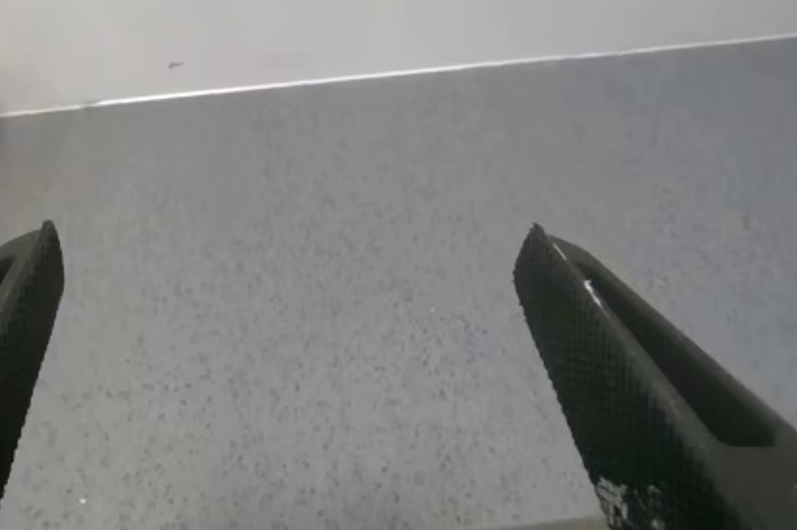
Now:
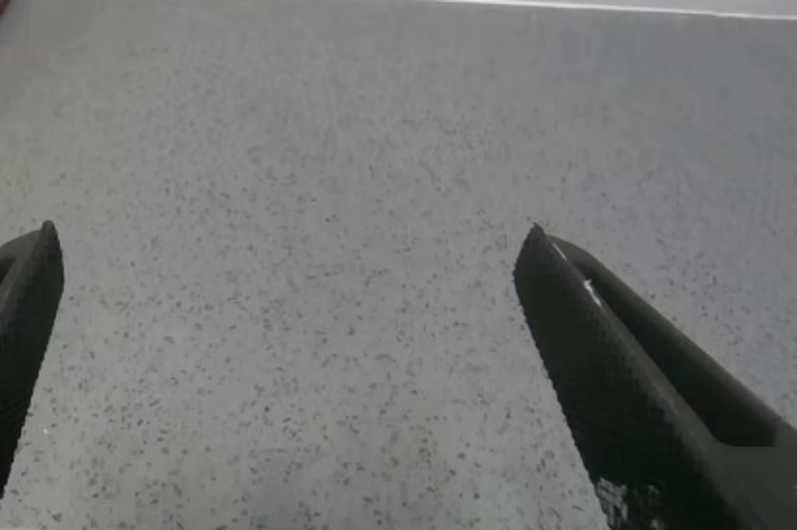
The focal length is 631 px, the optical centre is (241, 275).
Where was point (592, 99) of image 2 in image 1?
[474, 154]
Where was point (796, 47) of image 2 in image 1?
[636, 77]
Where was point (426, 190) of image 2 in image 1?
[347, 259]
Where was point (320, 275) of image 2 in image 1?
[271, 344]
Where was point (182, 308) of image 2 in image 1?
[172, 388]
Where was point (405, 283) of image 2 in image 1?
[336, 340]
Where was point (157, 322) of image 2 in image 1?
[155, 402]
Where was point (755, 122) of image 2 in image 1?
[602, 154]
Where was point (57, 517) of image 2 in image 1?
out of view
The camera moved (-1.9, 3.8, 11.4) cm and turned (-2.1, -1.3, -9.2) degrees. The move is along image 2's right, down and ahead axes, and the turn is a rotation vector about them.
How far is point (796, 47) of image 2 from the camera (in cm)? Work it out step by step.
Same point in image 1: (636, 77)
Lens distortion: too large to triangulate
Estimated depth ≈ 58.8 cm
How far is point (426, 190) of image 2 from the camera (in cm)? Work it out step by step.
Same point in image 1: (347, 259)
Lens distortion: small
With the camera's turn undone = (347, 259) rotated by (2.1, 1.3, 9.2) degrees = (365, 254)
Shift in y = 254 − 190 = 64 px
Pixels from centre = 254 − 275 = -21 px
Depth = (focal length × move down − pixels from centre × move ahead) ÷ shift = (631 × 3.8 − (-21) × 11.4) ÷ 64 = (2397.8 − (-239.4)) ÷ 64 = 2637.2 ÷ 64 = 41.2 cm
